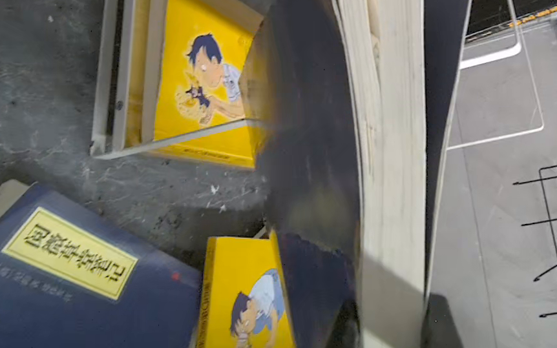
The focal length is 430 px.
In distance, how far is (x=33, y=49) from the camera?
39.7 centimetres

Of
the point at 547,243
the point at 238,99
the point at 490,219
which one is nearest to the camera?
the point at 238,99

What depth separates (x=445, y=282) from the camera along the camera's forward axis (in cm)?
92.3

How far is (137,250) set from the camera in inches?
16.39

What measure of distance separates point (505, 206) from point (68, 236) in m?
0.780

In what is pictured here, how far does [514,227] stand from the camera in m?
0.841

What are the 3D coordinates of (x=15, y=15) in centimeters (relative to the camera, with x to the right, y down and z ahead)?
(-19.8, -12.0, 38.7)

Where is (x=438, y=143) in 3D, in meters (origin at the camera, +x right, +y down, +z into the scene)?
(0.033, -0.006, 0.087)

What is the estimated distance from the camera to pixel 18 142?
385 millimetres

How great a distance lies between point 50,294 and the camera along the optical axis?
1.223 feet

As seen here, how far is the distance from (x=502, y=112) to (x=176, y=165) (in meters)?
0.706

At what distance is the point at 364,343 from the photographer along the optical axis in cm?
8.6

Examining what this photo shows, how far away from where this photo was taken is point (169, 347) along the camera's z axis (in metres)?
0.440

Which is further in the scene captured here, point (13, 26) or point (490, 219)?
point (490, 219)

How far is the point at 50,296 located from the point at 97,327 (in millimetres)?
43

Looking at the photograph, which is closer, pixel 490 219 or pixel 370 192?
pixel 370 192

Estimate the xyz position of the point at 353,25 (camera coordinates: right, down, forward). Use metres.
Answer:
(0.014, -0.027, 0.081)

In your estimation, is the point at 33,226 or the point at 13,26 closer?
the point at 33,226

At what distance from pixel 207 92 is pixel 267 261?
18.4 centimetres

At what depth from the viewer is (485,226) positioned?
0.878 m

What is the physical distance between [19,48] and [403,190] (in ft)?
1.271

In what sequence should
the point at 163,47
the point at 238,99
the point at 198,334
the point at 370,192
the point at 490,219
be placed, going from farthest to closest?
1. the point at 490,219
2. the point at 238,99
3. the point at 198,334
4. the point at 163,47
5. the point at 370,192

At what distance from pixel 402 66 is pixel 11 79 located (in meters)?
0.375
